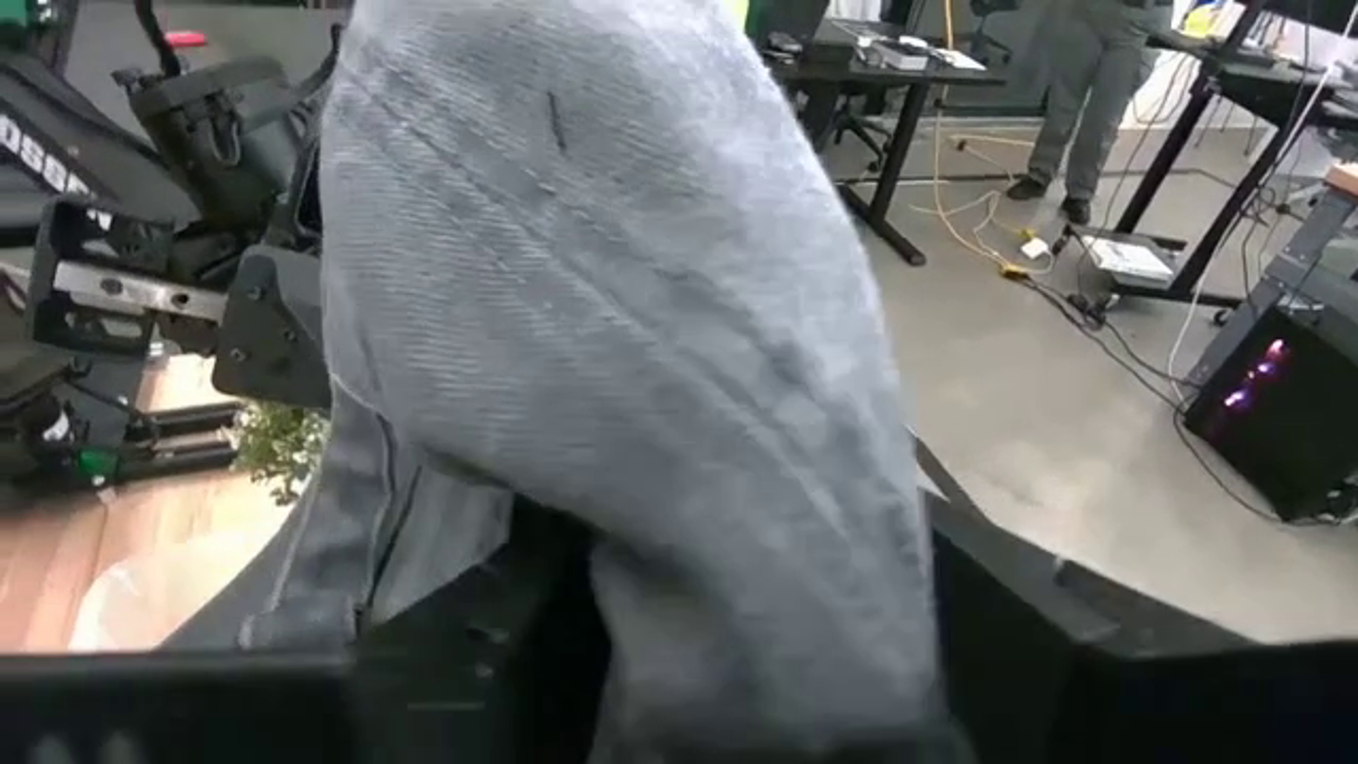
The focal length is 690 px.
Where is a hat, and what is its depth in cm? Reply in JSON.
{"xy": [635, 319], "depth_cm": 7.2}
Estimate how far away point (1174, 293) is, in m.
2.90
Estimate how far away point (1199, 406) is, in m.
2.37
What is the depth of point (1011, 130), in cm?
451.7
